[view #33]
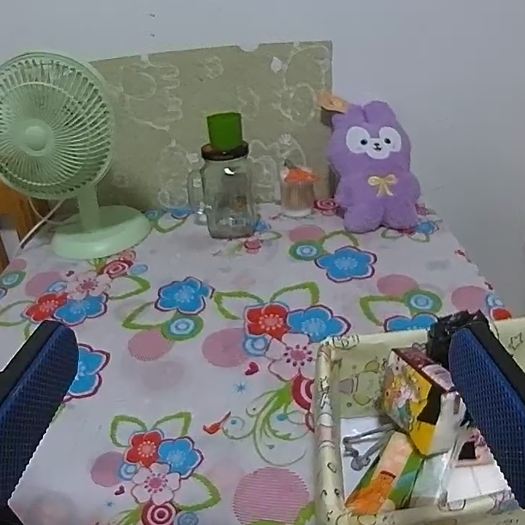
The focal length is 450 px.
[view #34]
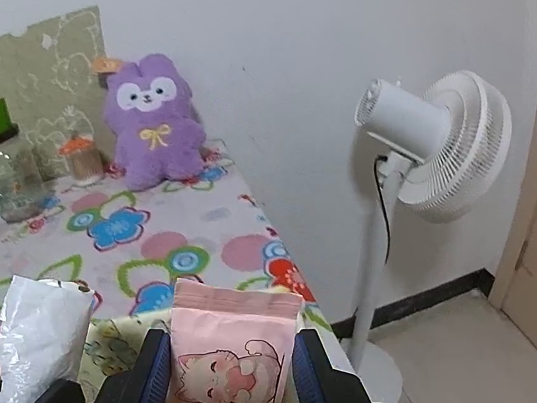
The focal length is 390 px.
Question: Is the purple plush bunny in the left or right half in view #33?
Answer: right

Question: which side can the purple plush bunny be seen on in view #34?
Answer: left

